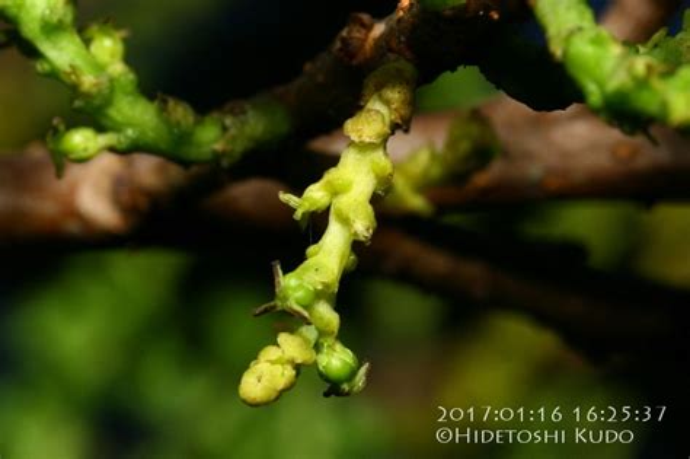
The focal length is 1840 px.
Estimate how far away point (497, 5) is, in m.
0.12
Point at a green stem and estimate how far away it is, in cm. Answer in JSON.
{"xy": [336, 236], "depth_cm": 12.7}
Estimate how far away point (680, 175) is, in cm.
20.5
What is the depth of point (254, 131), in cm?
16.1
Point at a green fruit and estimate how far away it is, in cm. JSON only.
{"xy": [336, 363], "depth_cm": 12.7}
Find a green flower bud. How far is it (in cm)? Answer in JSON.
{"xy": [82, 143], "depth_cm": 15.3}
